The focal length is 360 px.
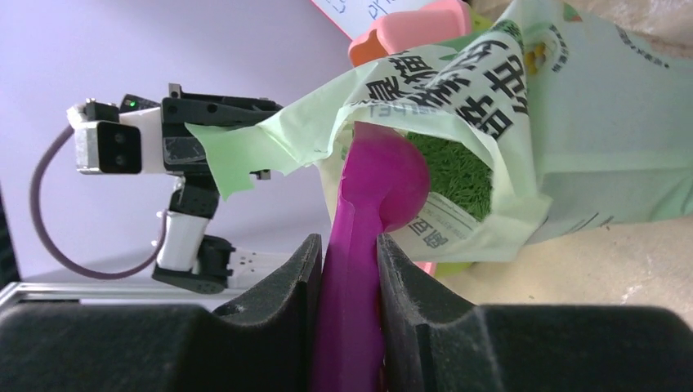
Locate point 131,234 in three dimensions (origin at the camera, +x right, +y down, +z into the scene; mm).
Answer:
(-582, 86, 925)

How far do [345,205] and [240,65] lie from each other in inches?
31.06

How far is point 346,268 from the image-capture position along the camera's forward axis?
0.120 meters

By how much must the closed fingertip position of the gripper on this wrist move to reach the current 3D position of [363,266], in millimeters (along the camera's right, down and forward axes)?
(5, 7, -28)

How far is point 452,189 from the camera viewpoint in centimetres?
19.6

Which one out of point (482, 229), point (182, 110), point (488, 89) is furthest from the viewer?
point (182, 110)

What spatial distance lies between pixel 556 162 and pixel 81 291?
1164 mm

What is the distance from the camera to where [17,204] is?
865mm

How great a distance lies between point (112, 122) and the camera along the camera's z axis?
0.283 metres

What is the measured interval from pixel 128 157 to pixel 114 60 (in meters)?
0.653

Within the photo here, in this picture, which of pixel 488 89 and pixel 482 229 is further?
pixel 482 229

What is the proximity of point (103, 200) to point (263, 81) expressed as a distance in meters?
0.500

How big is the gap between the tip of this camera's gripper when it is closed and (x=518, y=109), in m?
0.093

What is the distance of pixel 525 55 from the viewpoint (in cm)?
17.5

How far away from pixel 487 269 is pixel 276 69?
0.663 metres

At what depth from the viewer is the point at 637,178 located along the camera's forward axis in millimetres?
175

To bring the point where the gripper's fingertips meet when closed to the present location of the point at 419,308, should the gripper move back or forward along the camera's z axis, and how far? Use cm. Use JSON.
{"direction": "back", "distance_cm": 7.9}

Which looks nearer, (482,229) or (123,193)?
(482,229)

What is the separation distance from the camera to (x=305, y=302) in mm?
88

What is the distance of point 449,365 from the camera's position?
0.156 feet

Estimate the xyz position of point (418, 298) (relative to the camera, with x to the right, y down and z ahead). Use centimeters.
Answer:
(1.5, 2.2, 7.9)

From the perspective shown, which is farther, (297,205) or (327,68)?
(297,205)

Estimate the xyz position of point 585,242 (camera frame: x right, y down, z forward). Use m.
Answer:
(0.197, 0.034, 0.299)

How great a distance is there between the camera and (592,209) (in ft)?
0.626

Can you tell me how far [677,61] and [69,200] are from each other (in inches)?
43.47

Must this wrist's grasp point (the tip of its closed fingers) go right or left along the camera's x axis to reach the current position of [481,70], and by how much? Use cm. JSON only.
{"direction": "right", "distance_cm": 5.9}

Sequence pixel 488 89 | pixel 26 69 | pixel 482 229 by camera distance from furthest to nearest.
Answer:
pixel 26 69, pixel 482 229, pixel 488 89
